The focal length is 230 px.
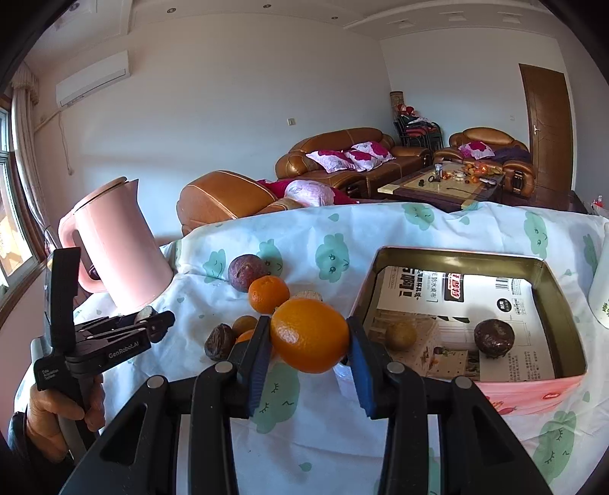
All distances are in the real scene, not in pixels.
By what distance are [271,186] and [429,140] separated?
10.321ft

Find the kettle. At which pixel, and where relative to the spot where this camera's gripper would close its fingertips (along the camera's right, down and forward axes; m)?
(114, 244), offset (-0.310, -0.066, 0.152)

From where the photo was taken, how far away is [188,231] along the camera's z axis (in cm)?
180.8

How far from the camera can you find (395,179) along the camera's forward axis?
245.2 centimetres

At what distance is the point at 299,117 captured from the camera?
255.3 centimetres

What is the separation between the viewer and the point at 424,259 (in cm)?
22.8

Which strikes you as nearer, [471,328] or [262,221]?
[471,328]

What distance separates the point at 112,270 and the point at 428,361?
0.450m

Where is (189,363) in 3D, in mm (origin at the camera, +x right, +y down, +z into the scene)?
(-127, 108, 212)

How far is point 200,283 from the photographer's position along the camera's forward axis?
33.6 cm

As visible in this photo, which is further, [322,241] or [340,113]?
[340,113]

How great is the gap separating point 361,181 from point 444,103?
9.190 feet

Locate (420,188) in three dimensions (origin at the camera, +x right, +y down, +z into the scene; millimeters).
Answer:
(801, -525, 1463)

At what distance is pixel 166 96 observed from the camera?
1.551m

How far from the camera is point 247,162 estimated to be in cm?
235.6

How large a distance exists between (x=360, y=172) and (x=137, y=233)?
225.7 centimetres

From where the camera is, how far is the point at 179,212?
1756 millimetres

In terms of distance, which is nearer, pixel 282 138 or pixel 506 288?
pixel 506 288

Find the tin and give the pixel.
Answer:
(563, 305)
